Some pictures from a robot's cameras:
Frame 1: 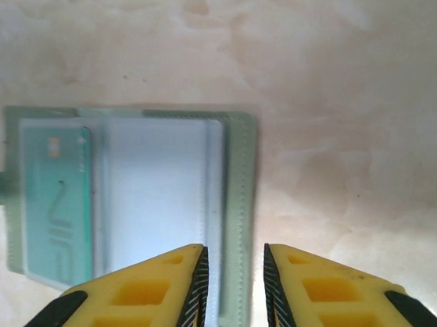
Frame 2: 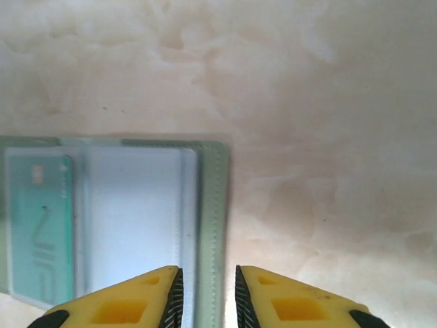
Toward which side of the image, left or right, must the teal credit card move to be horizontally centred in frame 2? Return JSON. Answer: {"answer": "right"}
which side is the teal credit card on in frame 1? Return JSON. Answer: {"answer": "left"}
